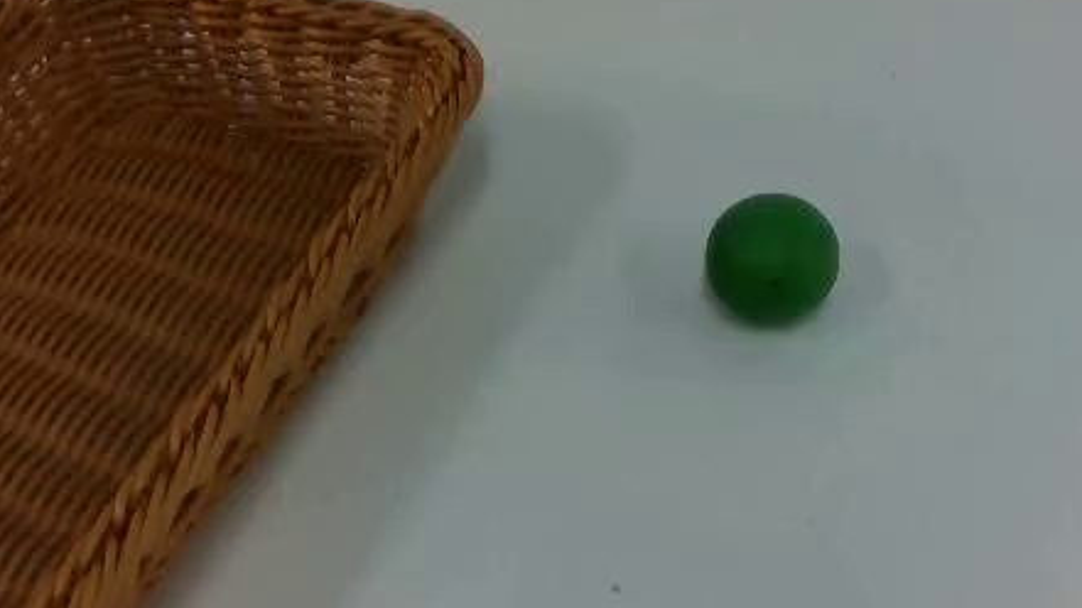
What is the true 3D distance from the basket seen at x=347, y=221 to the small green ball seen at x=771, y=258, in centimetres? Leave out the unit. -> 13.5
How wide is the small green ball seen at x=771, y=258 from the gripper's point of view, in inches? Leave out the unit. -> 1.7
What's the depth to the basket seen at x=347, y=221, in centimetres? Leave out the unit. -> 46.0
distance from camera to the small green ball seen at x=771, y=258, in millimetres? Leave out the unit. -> 477
